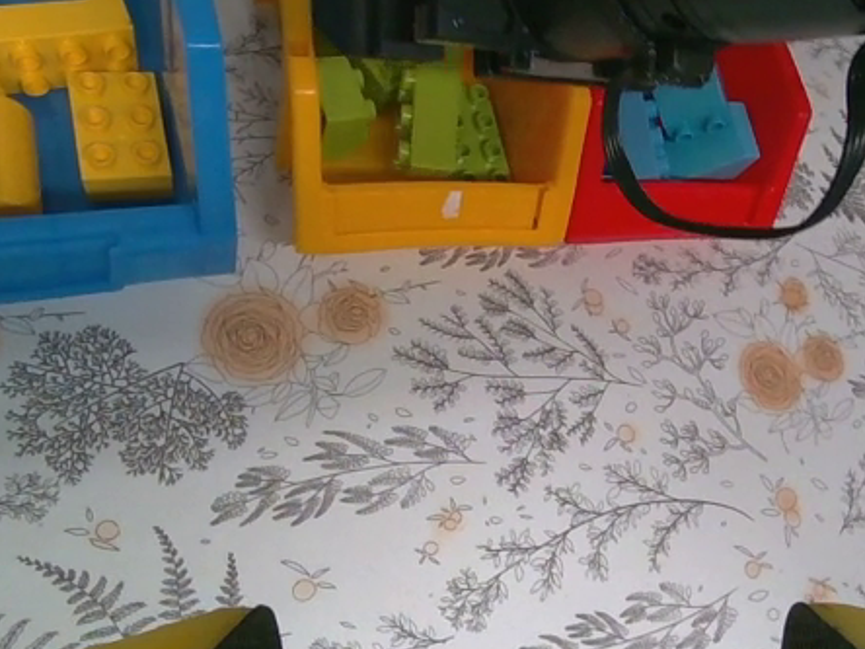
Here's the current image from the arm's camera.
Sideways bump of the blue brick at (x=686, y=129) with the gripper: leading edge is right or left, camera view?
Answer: right
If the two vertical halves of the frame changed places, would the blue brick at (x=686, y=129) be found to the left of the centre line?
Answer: yes
